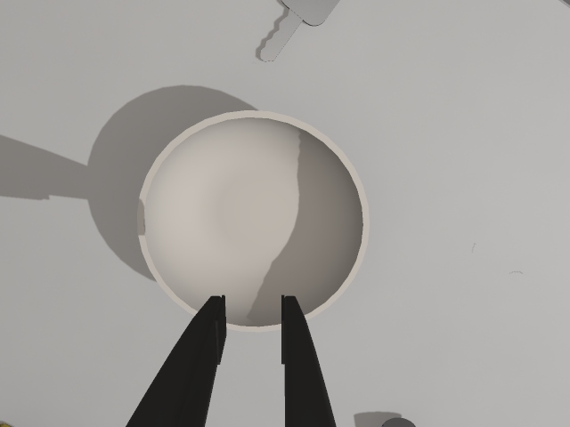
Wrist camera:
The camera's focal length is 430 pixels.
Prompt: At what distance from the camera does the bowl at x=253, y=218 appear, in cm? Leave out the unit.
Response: 22.6

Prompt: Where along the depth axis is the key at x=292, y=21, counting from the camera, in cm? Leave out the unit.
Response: 20.3

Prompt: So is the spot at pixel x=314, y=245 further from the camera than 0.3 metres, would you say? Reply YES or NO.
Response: NO

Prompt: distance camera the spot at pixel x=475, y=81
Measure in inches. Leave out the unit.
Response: 8.4

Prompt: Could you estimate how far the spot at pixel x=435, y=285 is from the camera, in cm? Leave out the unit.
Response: 24.3

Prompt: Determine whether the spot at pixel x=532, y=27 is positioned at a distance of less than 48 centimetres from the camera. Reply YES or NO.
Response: YES

